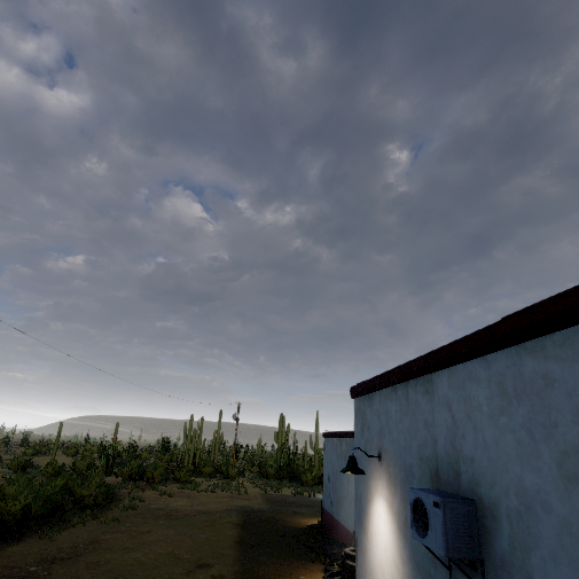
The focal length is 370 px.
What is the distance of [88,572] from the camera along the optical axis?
9416 millimetres

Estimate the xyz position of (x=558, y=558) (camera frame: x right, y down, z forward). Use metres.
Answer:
(2.08, 2.11, 2.86)

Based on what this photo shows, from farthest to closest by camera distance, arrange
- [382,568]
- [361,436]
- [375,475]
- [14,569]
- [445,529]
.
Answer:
[14,569]
[361,436]
[375,475]
[382,568]
[445,529]

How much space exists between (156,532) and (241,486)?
20.1 meters

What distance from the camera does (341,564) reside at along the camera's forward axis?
34.4ft

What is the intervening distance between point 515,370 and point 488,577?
6.74 ft

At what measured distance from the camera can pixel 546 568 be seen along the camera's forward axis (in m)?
2.96

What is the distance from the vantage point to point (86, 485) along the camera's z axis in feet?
59.4

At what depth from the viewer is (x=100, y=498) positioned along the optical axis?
17.6 m

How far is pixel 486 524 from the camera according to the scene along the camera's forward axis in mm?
3698

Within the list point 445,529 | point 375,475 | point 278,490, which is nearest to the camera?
point 445,529

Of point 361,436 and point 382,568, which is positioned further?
point 361,436

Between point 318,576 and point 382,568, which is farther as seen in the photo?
point 318,576

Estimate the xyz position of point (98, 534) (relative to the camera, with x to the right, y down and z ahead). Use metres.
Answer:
(-7.44, 9.56, 13.29)

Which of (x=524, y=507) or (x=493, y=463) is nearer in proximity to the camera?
(x=524, y=507)

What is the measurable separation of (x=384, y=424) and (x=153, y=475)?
90.8ft

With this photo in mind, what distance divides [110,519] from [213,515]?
499 centimetres

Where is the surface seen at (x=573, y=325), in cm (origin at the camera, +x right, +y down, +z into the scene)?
(222, 30, 300)

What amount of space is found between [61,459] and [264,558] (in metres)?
64.9

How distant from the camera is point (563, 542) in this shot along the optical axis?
285 centimetres

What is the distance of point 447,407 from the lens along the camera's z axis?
15.3ft

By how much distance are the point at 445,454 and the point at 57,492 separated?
18564 mm

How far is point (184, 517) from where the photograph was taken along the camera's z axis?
17149mm
